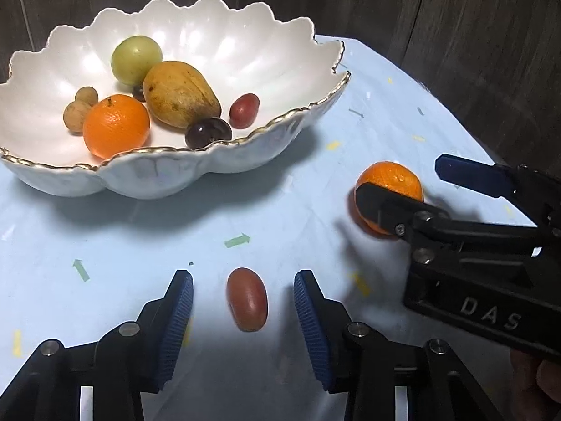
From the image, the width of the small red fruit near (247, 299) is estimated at 1.9cm.
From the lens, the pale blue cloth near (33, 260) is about 13.1cm away.
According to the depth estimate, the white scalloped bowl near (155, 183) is 11.3cm from the camera.
